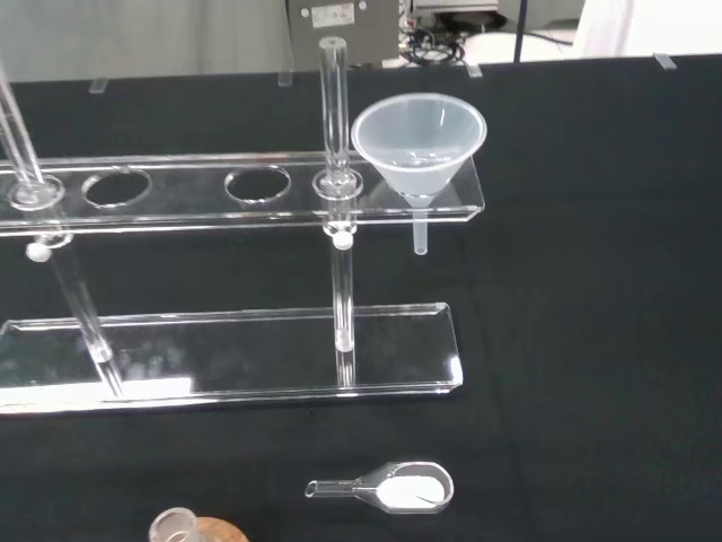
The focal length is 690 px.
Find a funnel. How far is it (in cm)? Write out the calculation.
Location: (420, 142)
Opposite edges: (352, 130), (449, 181)
Span in the image = sqrt((449 - 352)**2 + (181 - 130)**2) = 110 px
Physical span ~ 7.3 cm
Distance = focal length * physical span / span in the image = 690 * 7.3 / 110 = 45.8 cm
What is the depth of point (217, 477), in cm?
51.9
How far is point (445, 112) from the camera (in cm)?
47.8
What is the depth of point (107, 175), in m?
0.49
